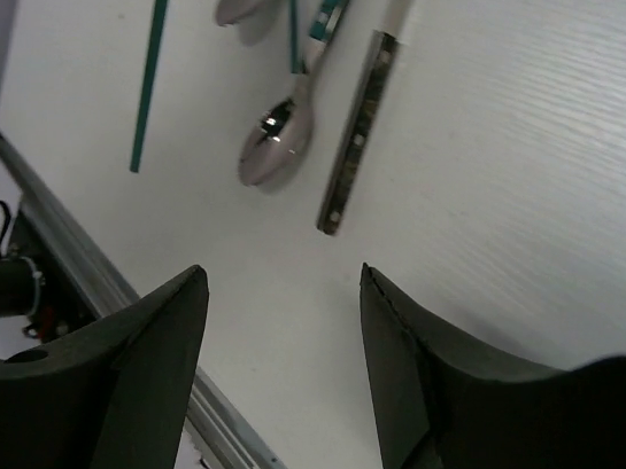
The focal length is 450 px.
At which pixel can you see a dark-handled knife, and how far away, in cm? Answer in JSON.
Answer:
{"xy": [356, 134], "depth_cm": 25.1}

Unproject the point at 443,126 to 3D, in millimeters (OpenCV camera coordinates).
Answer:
(67, -55, 231)

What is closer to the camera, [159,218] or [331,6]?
[331,6]

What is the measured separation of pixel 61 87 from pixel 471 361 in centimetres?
54.4

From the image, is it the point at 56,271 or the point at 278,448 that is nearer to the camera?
the point at 278,448

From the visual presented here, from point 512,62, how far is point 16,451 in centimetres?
23.0

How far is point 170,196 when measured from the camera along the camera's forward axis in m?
0.367

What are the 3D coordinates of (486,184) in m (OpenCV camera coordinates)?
(0.084, -0.024, 0.219)

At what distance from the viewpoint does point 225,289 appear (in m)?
0.328

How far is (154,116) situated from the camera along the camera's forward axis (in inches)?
14.93

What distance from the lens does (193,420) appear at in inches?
13.43

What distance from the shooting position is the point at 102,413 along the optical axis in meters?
0.071

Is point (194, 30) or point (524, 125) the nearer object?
point (524, 125)

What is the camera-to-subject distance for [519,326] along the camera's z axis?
21.0 centimetres

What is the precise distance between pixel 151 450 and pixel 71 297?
1.380 ft

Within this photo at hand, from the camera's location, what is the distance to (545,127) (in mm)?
203

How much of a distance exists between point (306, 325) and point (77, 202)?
0.313 metres

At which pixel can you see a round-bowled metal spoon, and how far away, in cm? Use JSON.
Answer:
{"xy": [276, 143], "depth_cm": 27.4}

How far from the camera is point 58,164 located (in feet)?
1.606
